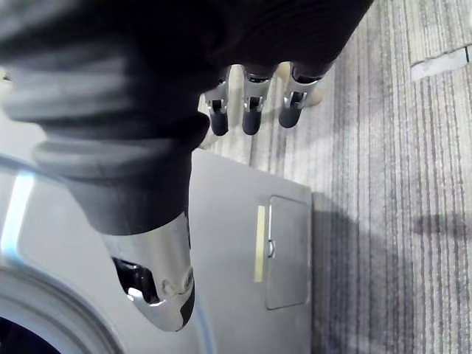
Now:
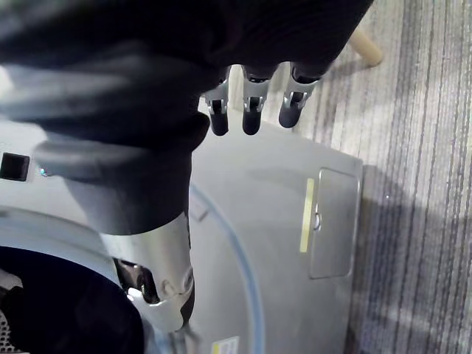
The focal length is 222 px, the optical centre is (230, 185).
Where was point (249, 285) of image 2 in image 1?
[199, 325]
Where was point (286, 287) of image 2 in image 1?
[241, 323]
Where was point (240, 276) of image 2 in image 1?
hidden
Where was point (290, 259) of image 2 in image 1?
[244, 290]
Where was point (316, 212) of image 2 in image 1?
[269, 239]
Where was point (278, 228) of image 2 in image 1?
[230, 259]
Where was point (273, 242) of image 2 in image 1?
[224, 273]
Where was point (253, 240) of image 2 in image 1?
[202, 273]
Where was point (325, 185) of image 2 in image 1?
[276, 212]
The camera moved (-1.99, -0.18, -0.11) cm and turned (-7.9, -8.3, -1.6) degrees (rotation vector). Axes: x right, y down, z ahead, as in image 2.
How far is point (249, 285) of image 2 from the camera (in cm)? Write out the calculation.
Match in image 1: (199, 325)
Lens distortion: small
With the camera's turn undone = (199, 325) rotated by (7.9, 8.3, 1.6) degrees = (229, 284)
Parallax in x = 229 - 249 = -20 px
Pixels from centre = 229 - 230 = -1 px
Depth = (focal length × move right - pixels from centre × move ahead) / parallax = (222 × (-1.99) - (-1) × (-0.11)) / (-20) = (-441.78 - 0.11) / (-20) = -441.89 / (-20) = 22.1 cm
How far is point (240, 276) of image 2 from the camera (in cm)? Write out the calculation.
Match in image 1: hidden, so can't triangulate
Estimated depth ≈ 21.4 cm
